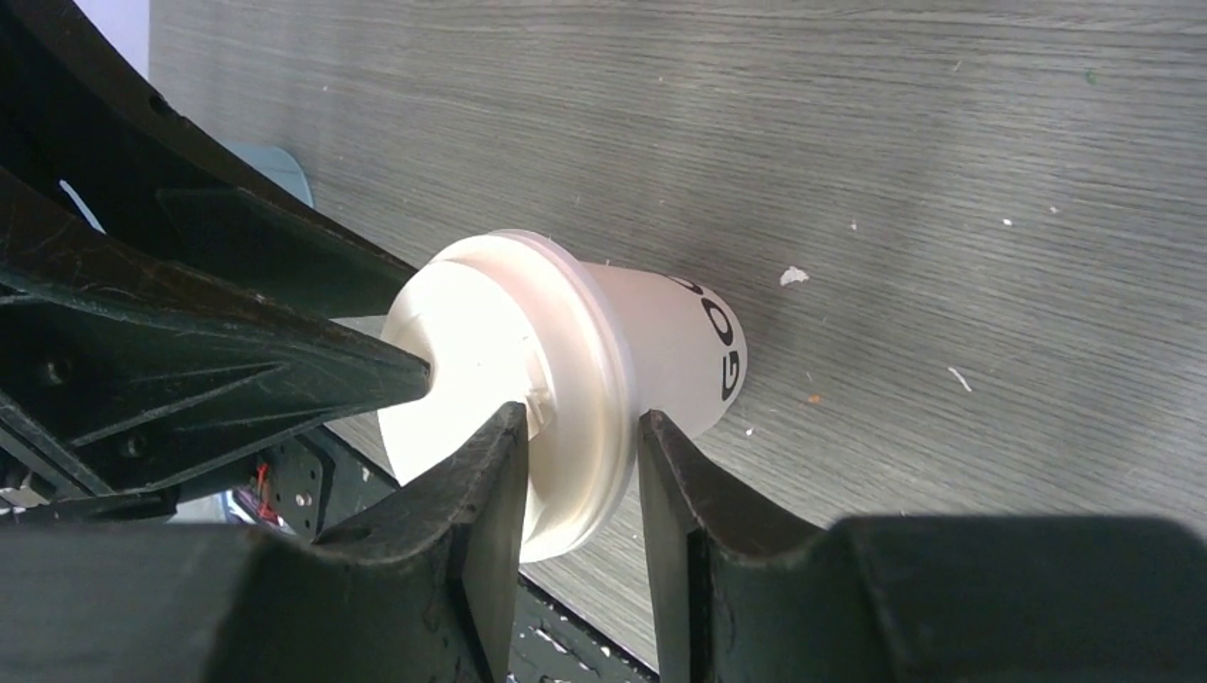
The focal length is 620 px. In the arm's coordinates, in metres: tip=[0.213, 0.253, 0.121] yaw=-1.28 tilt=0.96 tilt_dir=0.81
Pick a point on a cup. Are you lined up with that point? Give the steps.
Cup: at (597, 342)
Going straight down, the gripper lands at: (583, 423)
Error right in the image ≈ 0.005 m
Error up in the image ≈ 0.020 m
Image right, in the arm's axes = (cos(yaw), sin(yaw)) = (cos(-1.28), sin(-1.28)) = (0.287, -0.958)
Image up, in the arm's axes = (-sin(yaw), cos(yaw)) = (0.958, 0.287)
Move = error right × image right + error up × image up = 0.005 × (0.287, -0.958) + 0.020 × (0.958, 0.287) = (0.021, 0.001) m
Goal = tip + move = (0.213, 0.253) + (0.021, 0.001) = (0.234, 0.254) m
Length of the move = √(0.021² + 0.001²) = 0.021 m
Lined up (within 0.02 m)? 0.021 ≥ 0.02, so no
